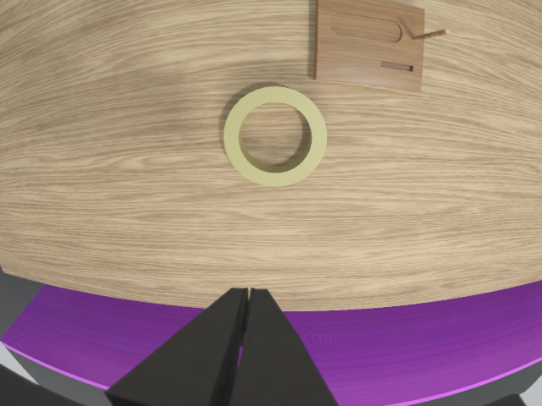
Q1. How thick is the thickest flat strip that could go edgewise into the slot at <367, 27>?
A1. Approx. 2.5 cm

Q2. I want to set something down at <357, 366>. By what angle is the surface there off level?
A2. Approx. 90°

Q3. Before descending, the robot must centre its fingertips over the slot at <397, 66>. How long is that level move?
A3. Approx. 16.7 cm

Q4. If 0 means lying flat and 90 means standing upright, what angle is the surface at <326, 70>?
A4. Approx. 0°

